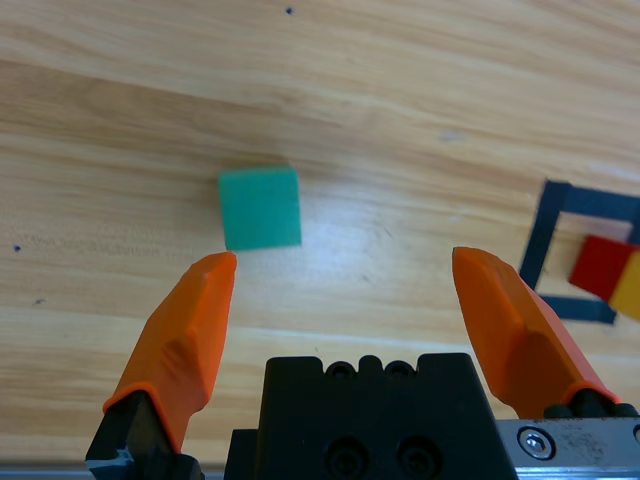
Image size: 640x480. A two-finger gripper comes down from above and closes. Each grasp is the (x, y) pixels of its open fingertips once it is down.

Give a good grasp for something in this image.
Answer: [[206, 203], [312, 198]]

